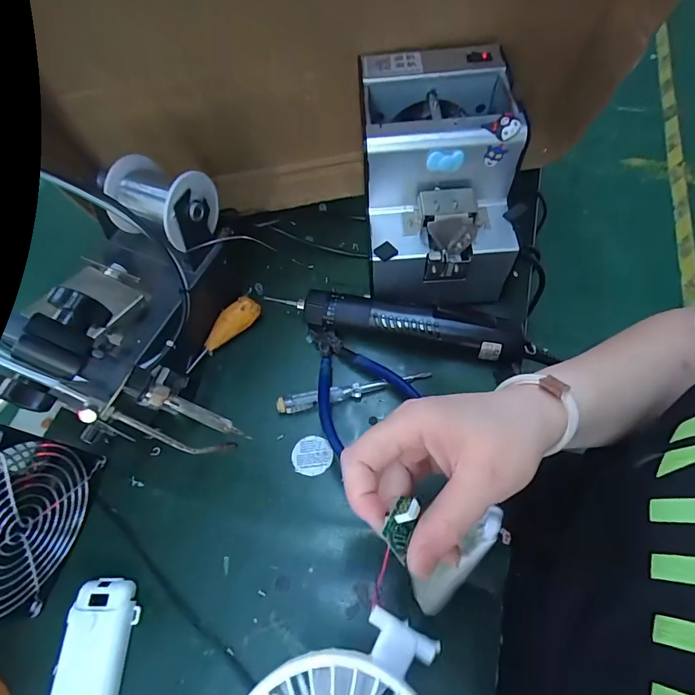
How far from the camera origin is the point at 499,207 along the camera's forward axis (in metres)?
0.36

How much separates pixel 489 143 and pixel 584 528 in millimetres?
280

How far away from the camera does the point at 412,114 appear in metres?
0.38

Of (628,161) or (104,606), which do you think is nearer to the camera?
(104,606)

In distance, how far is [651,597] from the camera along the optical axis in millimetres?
195

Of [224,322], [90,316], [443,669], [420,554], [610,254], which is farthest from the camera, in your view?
[610,254]

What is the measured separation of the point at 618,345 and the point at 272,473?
0.949ft

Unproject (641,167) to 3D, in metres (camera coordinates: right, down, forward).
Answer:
(1.041, -0.636, 1.486)

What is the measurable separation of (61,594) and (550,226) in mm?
1577

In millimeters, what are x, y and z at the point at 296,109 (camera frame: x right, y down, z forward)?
(-50, -236, 418)

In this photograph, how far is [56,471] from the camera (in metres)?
0.31

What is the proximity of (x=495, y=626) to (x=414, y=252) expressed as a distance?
286mm

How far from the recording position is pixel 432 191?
0.35 meters

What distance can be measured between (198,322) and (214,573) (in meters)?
0.23

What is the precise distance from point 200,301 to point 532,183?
407 millimetres

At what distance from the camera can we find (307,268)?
1.474 feet

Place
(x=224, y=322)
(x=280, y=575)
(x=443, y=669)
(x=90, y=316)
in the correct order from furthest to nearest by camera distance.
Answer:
(x=224, y=322), (x=280, y=575), (x=443, y=669), (x=90, y=316)

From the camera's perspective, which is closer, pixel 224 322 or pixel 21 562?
pixel 21 562

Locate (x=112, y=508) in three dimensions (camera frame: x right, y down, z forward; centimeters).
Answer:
(-19.6, 13.4, 35.0)

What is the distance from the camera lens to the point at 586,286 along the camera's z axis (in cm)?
150.7

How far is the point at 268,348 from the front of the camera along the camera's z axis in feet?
1.36

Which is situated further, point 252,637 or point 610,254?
point 610,254

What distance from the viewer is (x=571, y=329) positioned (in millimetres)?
1503
